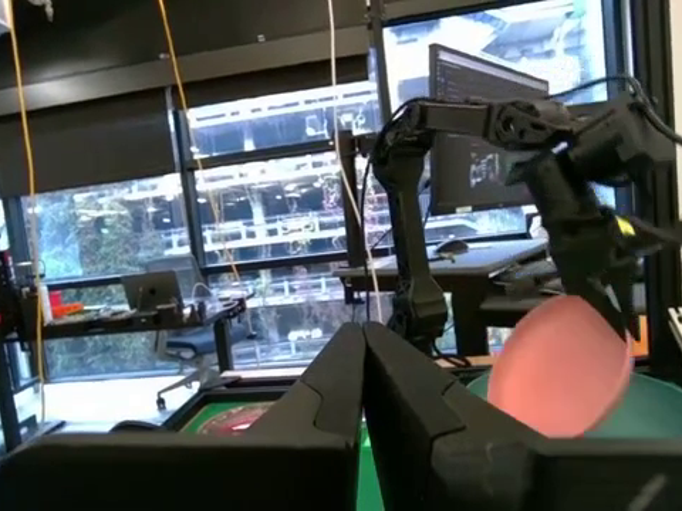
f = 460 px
Now find how far point (478, 154) is from point (243, 287). In m, please. Leave out the unit.
Answer: 2.25
Find the depth of point (478, 154). In m, please. Leave out the unit.
Answer: 1.14
Is point (243, 287) nearer to the camera than point (473, 67), or the other way round?
Answer: point (473, 67)
